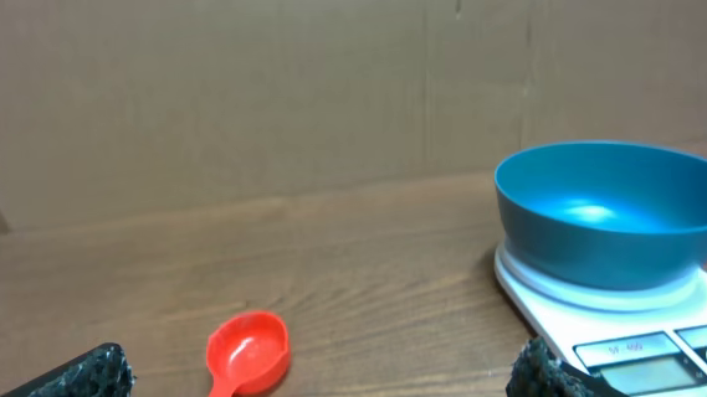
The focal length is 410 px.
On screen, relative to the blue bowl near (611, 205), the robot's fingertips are lower.
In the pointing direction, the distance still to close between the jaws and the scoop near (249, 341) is 7in.
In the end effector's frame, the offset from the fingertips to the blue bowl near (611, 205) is 11in right, 3in down and 11in forward.
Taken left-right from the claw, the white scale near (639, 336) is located 9in right.
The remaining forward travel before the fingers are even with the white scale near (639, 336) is 6in.
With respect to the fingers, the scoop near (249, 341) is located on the left.
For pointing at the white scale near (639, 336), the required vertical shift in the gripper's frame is down.
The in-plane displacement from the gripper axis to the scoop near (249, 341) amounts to 3in left and 6in down.
